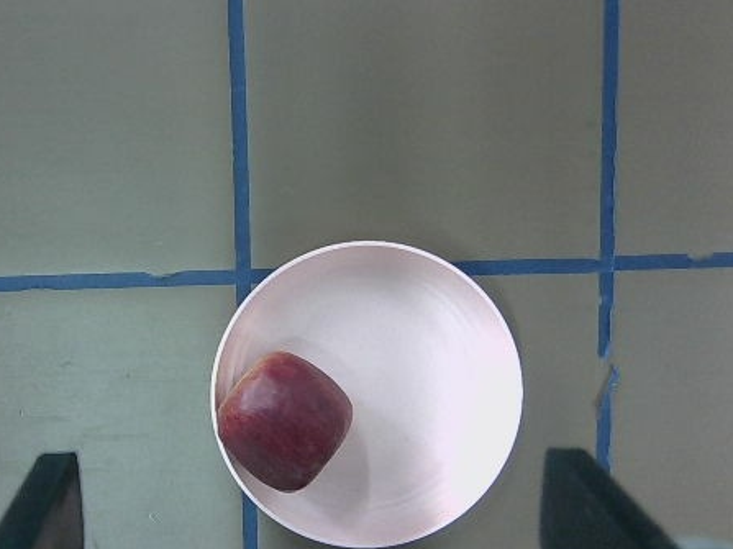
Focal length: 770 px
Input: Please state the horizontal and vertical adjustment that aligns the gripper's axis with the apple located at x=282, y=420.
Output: 0.1 inches left; 3.7 inches down
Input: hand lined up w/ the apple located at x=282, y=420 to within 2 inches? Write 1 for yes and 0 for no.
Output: 0
